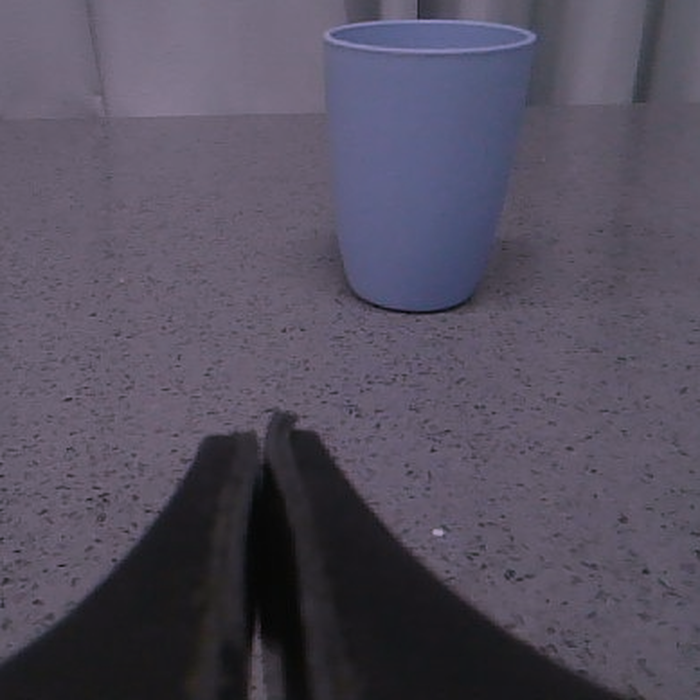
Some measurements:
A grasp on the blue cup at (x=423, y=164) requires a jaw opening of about 6.9 cm.
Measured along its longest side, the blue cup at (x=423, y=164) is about 12.1 cm.
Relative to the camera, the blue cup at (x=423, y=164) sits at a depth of 31.8 cm.
